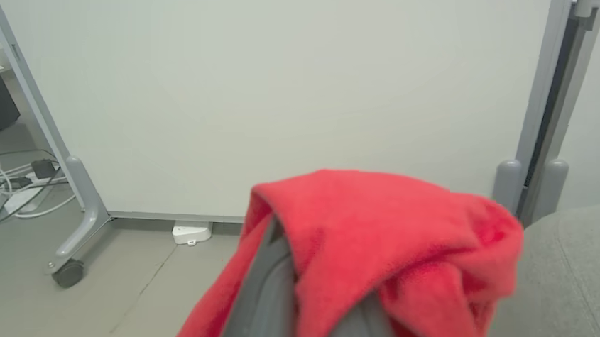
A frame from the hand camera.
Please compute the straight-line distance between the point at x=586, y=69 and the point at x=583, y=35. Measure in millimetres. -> About 56 millimetres
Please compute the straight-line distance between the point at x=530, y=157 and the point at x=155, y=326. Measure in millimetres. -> About 795 millimetres
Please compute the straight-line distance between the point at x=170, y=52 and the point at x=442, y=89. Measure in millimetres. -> About 490 millimetres
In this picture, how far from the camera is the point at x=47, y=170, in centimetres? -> About 123.5 centimetres
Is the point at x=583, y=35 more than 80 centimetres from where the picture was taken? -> No
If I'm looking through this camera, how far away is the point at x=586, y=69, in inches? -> About 20.7 inches
